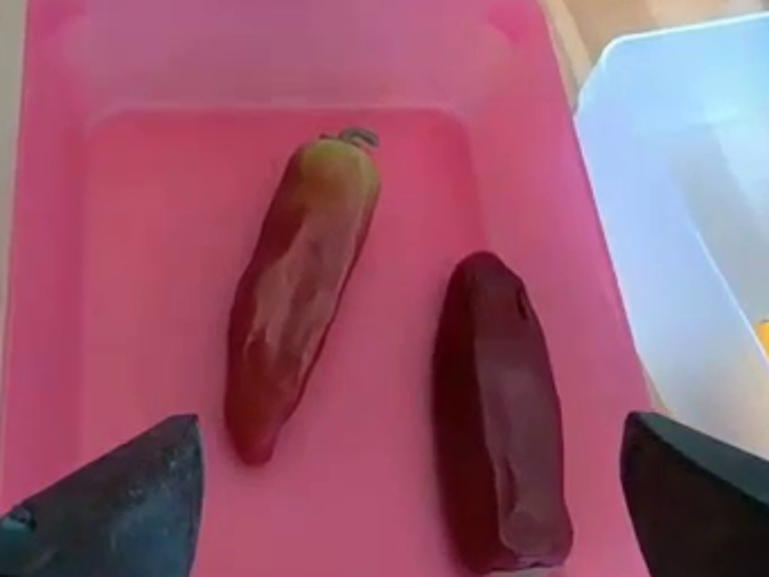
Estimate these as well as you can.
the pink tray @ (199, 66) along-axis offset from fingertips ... 21.7 centimeters
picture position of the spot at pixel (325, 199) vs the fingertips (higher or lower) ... higher
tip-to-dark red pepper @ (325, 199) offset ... left 1.7 centimeters; up 0.4 centimeters; forward 16.9 centimeters
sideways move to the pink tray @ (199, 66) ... left 6.8 centimeters
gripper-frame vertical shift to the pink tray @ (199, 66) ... up 4.9 centimeters
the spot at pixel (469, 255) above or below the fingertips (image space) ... above
